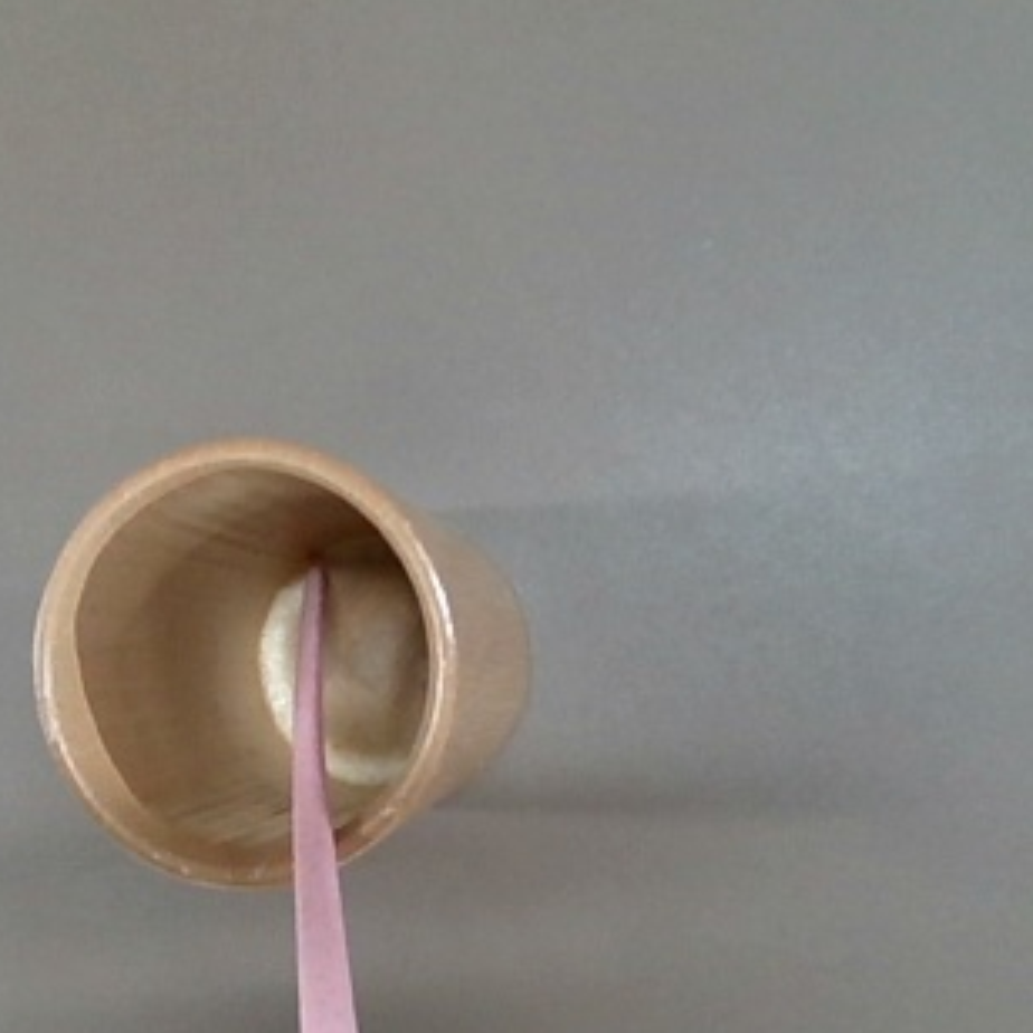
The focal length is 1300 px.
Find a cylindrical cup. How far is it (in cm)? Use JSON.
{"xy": [162, 638], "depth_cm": 29.7}
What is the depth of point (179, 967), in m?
0.370
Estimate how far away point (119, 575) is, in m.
0.267
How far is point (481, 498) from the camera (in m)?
0.354
